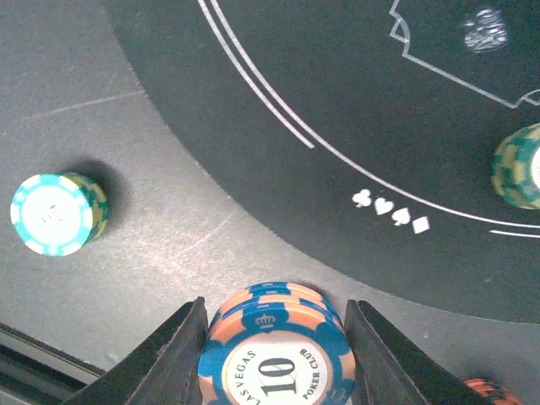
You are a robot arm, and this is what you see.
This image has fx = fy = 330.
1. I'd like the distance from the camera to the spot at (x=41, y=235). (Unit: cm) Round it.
16 cm
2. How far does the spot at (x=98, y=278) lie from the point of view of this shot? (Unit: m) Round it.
0.18 m
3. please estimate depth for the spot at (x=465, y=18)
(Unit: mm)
150 mm
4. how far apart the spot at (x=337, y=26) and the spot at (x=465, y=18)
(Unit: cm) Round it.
6 cm
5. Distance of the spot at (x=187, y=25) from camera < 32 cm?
yes
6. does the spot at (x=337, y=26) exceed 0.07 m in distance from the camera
yes
